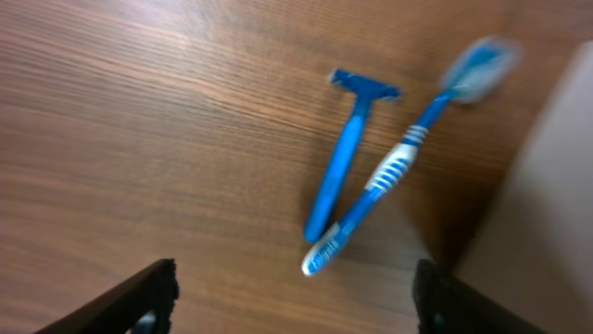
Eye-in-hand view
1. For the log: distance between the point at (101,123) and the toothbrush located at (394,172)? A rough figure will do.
191 mm
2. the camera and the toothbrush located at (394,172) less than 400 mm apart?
yes
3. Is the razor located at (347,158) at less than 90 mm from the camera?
no
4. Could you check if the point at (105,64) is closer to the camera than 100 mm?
no
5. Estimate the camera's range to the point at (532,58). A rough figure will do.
177 mm
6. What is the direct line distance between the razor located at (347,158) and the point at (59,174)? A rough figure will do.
197 mm
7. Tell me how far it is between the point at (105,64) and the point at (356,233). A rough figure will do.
197 mm
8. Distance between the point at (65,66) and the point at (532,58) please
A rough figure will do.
284 mm
